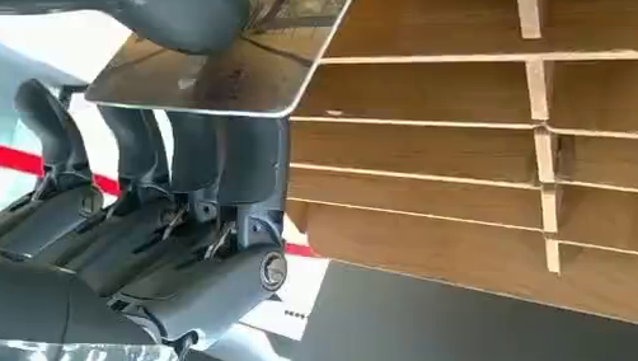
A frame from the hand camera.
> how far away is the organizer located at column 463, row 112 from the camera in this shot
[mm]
About 149 mm.
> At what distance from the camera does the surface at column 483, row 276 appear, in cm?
I'd say 21.2 cm.
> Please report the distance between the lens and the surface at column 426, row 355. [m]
It's about 0.270 m away.
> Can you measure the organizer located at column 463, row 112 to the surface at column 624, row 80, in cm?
Best guess: 3.6 cm.
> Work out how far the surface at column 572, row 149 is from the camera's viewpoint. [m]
Approximately 0.157 m.
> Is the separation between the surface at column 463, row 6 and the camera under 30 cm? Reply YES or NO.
YES
